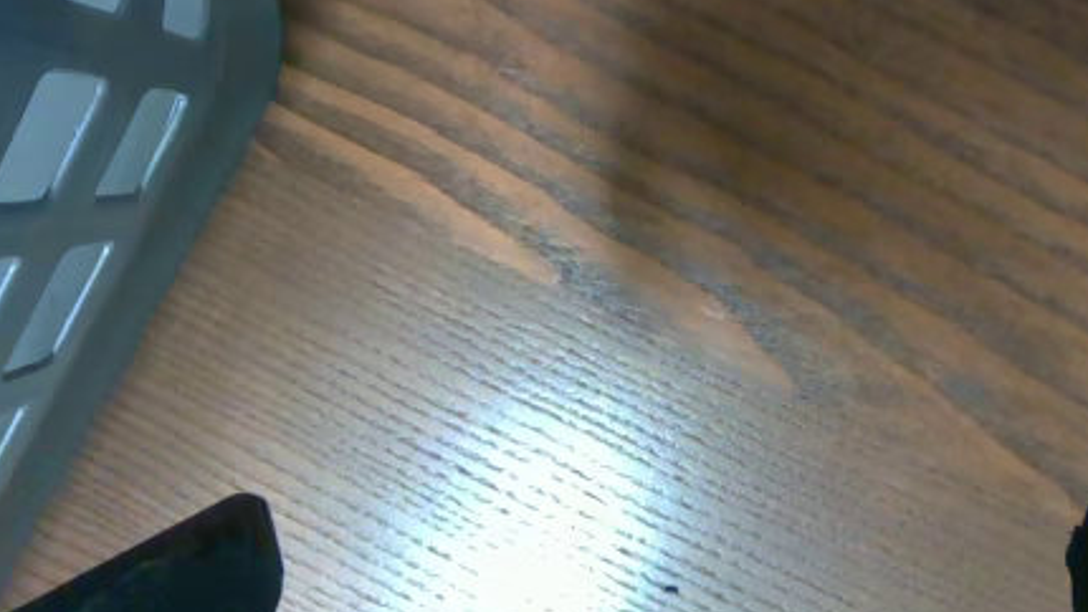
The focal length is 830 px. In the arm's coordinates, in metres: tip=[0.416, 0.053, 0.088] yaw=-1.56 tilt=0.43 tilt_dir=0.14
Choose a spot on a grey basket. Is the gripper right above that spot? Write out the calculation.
Grey basket: pixel (67, 8)
Going straight down, the gripper lands at: (690, 385)
Gap right in the image ≈ -0.089 m
Gap up in the image ≈ 0.069 m
Image right, in the arm's axes = (cos(yaw), sin(yaw)) = (cos(-1.56), sin(-1.56)) = (0.011, -1.000)
Image up, in the arm's axes = (-sin(yaw), cos(yaw)) = (1.000, 0.011)
Move = gap right · image right + gap up · image up = -0.089 · (0.011, -1.000) + 0.069 · (1.000, 0.011) = (0.068, 0.090) m
Goal = tip + move = (0.416, 0.053) + (0.068, 0.090) = (0.484, 0.143) m
Distance to move = √(0.068² + 0.090²) = 0.113 m
Lined up (within 0.02 m)? 0.113 ≥ 0.02, so no
